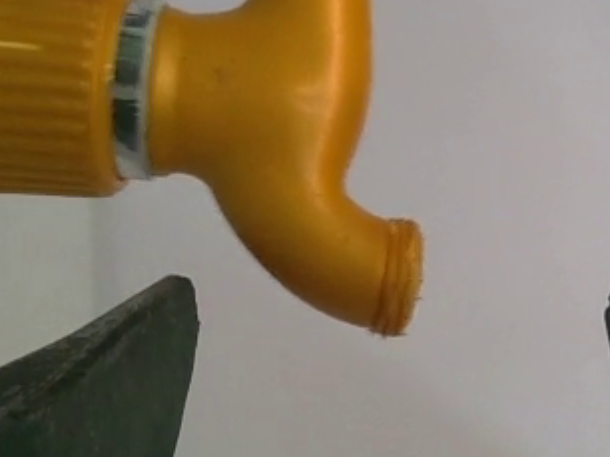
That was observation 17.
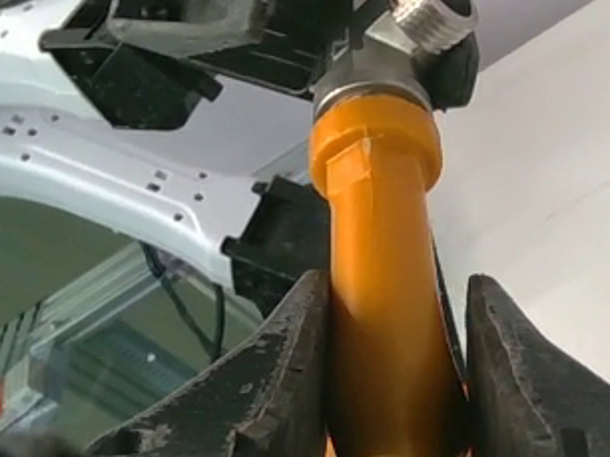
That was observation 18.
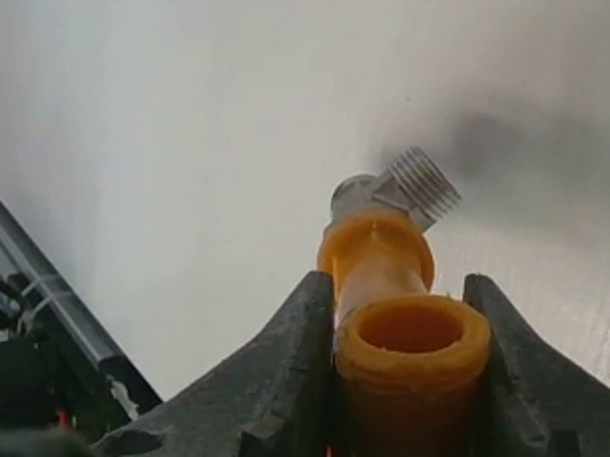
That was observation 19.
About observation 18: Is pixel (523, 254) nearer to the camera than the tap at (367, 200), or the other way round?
The tap at (367, 200).
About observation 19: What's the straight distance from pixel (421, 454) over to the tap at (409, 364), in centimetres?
1.5 cm.
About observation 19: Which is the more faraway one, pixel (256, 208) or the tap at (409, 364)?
Pixel (256, 208).
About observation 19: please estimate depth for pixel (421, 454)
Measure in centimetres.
11.5 cm.
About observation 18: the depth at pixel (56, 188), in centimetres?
53.5 cm.
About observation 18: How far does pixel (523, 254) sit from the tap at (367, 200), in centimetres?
43.8 cm.
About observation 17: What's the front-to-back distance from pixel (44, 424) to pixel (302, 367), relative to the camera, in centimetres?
64.7 cm.
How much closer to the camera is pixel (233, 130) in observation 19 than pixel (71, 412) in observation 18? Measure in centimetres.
69.6 cm.
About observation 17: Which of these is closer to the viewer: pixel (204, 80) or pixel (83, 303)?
Pixel (204, 80).
